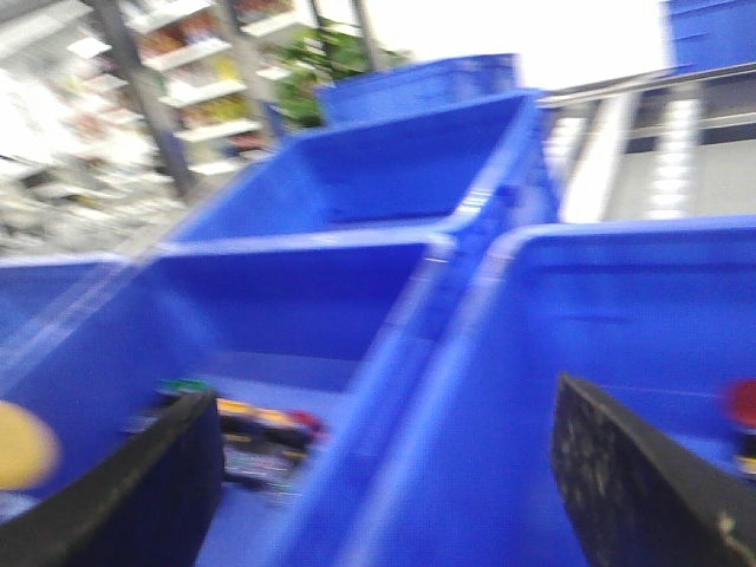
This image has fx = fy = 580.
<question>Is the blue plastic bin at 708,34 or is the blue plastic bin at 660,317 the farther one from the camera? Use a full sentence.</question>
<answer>Measured from the camera, the farther of the blue plastic bin at 708,34 and the blue plastic bin at 660,317 is the blue plastic bin at 708,34.</answer>
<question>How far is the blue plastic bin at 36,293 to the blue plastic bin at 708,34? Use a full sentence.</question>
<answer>Taking depth into account, the blue plastic bin at 36,293 and the blue plastic bin at 708,34 are 48.5 inches apart.</answer>
